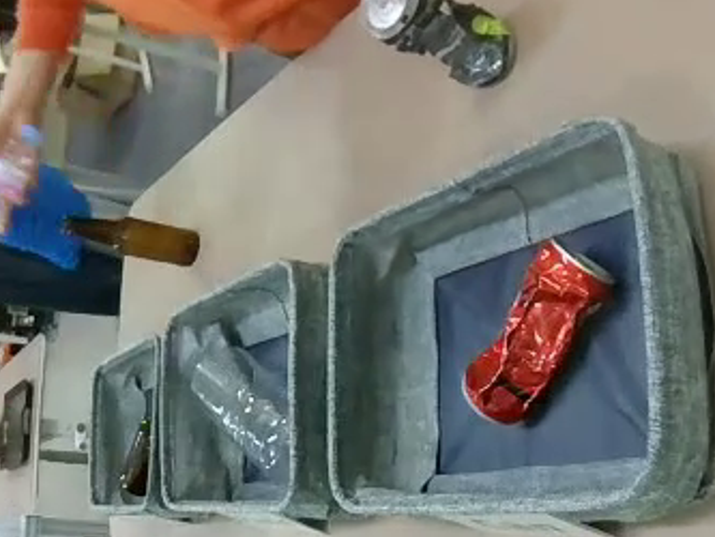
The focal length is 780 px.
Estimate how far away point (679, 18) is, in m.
0.438
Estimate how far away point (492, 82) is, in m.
0.597
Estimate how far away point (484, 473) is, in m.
0.548
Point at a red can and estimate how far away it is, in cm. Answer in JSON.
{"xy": [563, 291], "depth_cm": 46.8}
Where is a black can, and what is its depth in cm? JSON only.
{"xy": [404, 11], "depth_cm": 51.7}
